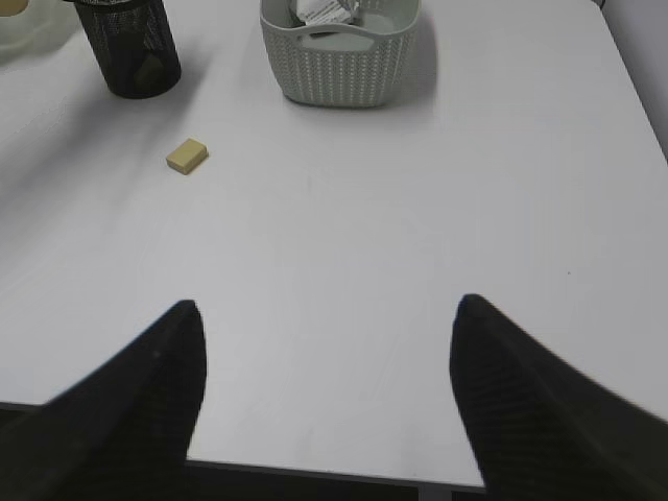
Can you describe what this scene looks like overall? A mostly bare white table fills the view, with a grey basket and a dark mesh-like container near its far edge. A small tan block lies on the table toward the left. Two dark, blurry gripper fingers reach in from the bottom corners.
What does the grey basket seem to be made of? It looks like plastic.
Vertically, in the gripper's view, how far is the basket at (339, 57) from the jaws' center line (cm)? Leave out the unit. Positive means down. -2.4
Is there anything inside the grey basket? Yes, there is.
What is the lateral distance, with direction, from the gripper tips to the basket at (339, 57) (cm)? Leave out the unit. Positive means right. 1.5
